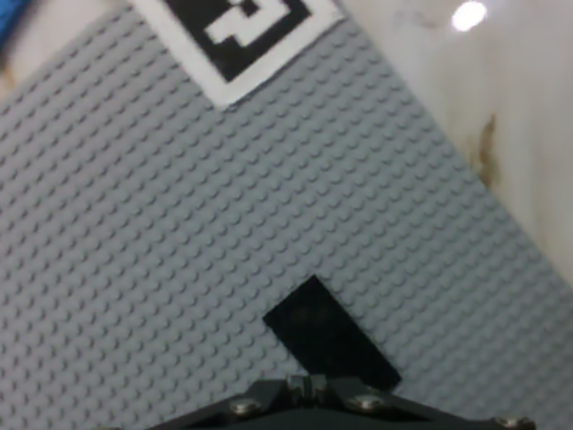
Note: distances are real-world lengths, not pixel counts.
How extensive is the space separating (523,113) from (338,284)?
11.8cm

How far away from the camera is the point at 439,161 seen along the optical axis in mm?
298

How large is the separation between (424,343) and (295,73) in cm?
14.0

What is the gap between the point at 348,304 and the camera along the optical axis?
303 millimetres

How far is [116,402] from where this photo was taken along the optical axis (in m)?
0.305

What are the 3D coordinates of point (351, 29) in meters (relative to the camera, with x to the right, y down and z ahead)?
(0.030, -0.085, 0.294)

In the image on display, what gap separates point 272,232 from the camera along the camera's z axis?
30.0cm

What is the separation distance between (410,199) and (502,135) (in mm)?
53

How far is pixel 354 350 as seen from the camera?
30.2 centimetres

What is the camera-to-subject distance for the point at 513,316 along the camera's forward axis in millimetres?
304

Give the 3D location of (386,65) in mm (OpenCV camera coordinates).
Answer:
(46, -69, 296)

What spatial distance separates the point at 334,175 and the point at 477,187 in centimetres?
6.8

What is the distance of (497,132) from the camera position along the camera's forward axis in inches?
11.81

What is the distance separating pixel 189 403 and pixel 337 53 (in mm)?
176

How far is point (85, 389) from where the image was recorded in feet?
0.999

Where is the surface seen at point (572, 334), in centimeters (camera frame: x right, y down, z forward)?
(13.7, 5.7, 30.5)

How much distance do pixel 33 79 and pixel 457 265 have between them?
0.212 m

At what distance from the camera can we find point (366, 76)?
297 millimetres
